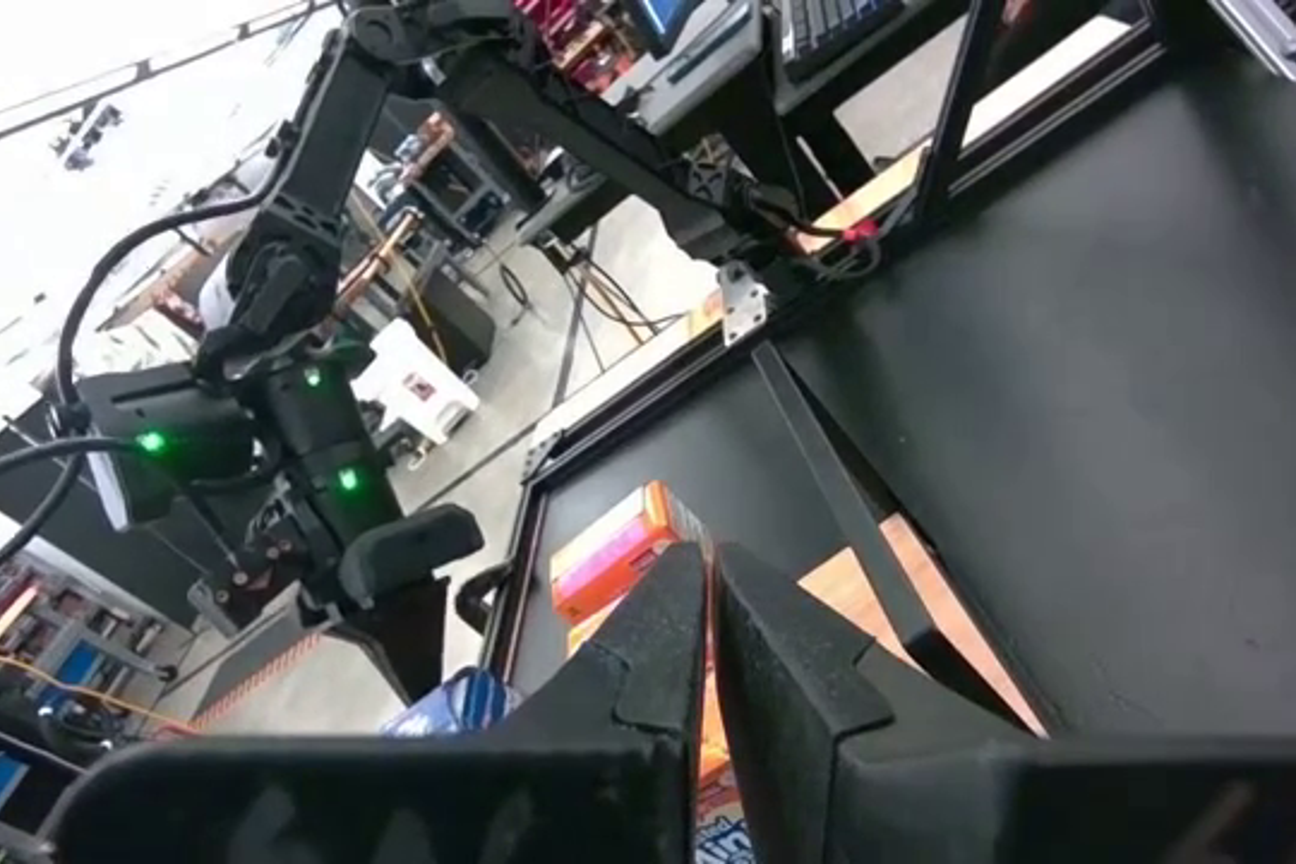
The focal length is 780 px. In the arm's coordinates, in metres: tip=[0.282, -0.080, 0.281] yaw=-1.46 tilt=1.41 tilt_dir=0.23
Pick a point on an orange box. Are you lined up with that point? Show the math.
Orange box: pixel (606, 560)
Where the gripper would land, going straight down: below the image
Offset right in the image: about -0.125 m
Offset up in the image: about 0.206 m
Image right, in the arm's axes = (cos(yaw), sin(yaw)) = (cos(-1.46), sin(-1.46)) = (0.111, -0.994)
Image up, in the arm's axes = (-sin(yaw), cos(yaw)) = (0.994, 0.111)
Move = offset right * image right + offset up * image up = -0.125 * (0.111, -0.994) + 0.206 * (0.994, 0.111) = (0.191, 0.147) m
Goal = tip + move = (0.282, -0.080) + (0.191, 0.147) = (0.473, 0.067) m
Length of the move = sqrt(0.191^2 + 0.147^2) = 0.241 m
Lined up (within 0.02 m)? 0.241 >= 0.02, so no
